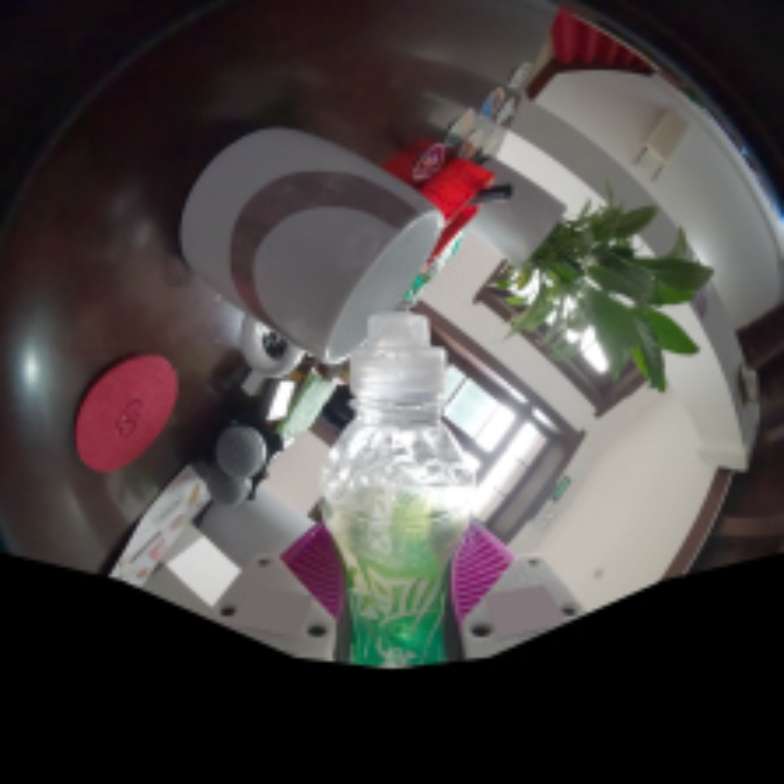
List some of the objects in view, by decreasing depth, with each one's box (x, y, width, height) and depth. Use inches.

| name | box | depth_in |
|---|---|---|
| gray microphone | [217, 427, 49, 53] | 10.3 |
| white cup | [242, 315, 62, 63] | 6.1 |
| white cup | [182, 130, 262, 234] | 3.4 |

